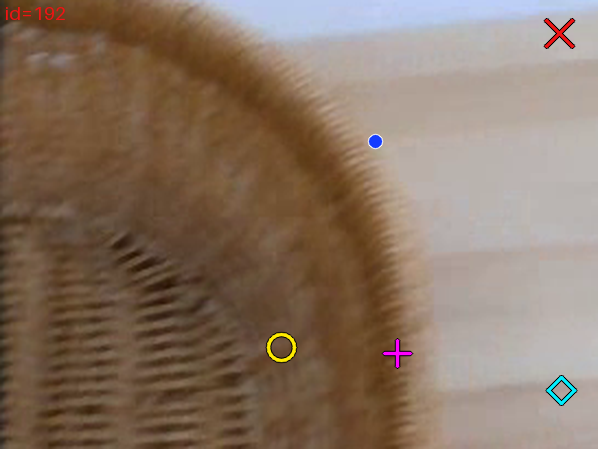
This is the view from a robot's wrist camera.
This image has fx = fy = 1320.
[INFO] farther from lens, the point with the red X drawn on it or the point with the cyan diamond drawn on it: The point with the red X drawn on it.
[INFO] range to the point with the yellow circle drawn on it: 39.8 centimetres.
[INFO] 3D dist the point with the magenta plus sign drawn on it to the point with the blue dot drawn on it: 14.2 centimetres.
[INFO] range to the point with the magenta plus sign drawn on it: 34.1 centimetres.
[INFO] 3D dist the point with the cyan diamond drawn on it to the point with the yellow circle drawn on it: 9.3 centimetres.
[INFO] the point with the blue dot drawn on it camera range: 46.9 centimetres.
